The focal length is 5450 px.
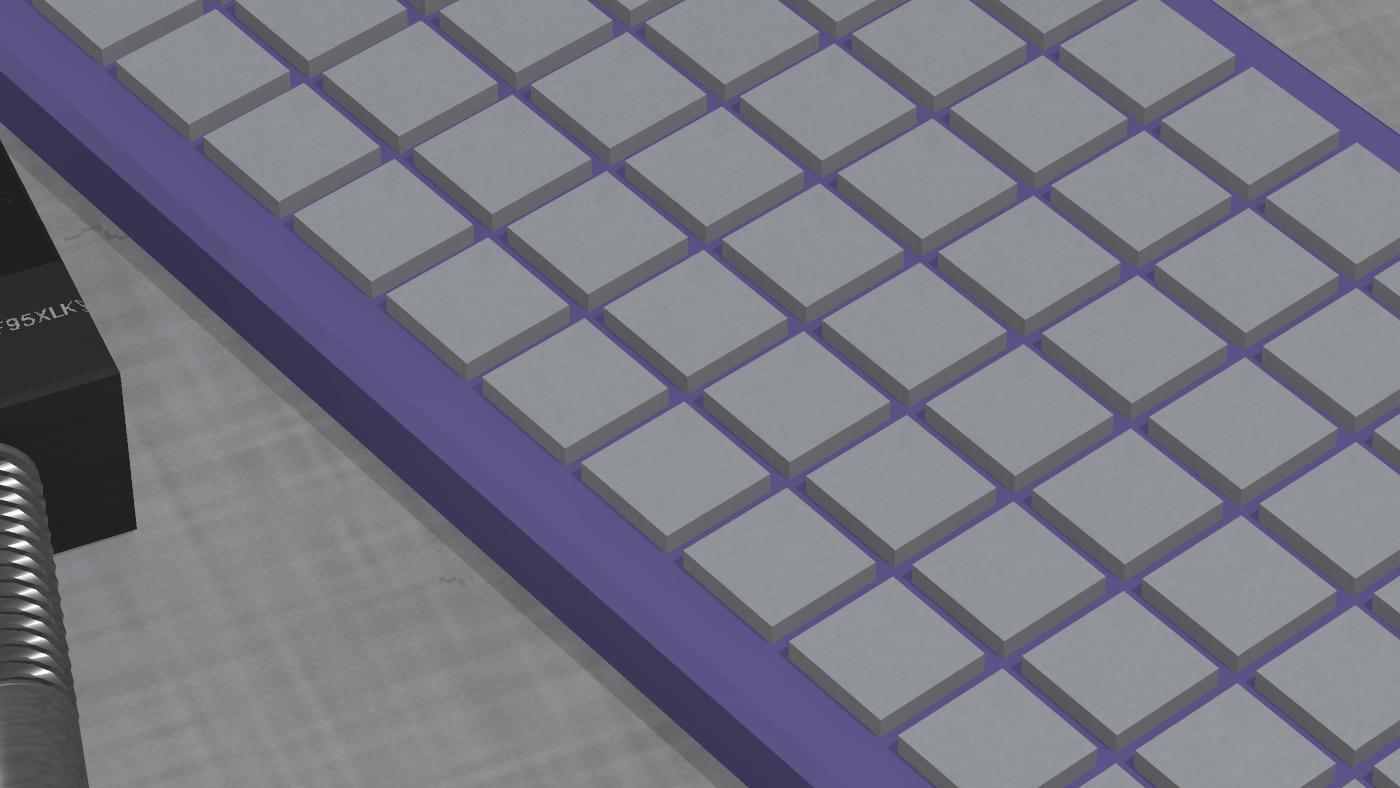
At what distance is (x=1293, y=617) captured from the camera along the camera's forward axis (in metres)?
0.631

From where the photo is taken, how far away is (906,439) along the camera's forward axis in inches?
25.68

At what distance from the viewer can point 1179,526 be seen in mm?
642

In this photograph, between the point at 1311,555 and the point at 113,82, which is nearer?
the point at 1311,555

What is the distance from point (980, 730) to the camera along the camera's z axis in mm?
619

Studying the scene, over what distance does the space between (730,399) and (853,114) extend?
0.054 m

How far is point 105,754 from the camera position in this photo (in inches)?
25.18

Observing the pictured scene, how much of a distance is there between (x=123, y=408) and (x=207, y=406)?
3.2cm

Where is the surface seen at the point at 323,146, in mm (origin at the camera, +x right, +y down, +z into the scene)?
(-48, -31, 690)

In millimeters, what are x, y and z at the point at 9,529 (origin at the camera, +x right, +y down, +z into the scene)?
(-80, 16, 631)

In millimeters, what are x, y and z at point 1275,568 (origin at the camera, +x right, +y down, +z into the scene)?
(67, 20, 637)

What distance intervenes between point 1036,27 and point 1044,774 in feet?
0.423

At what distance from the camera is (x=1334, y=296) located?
2.212ft

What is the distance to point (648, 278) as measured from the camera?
677 millimetres

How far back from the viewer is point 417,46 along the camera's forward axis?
2.308ft

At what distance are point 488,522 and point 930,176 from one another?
76 millimetres

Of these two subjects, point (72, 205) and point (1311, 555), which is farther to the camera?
point (72, 205)

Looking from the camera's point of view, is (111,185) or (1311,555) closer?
(1311,555)

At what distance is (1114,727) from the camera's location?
0.619 m

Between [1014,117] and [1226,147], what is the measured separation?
27mm
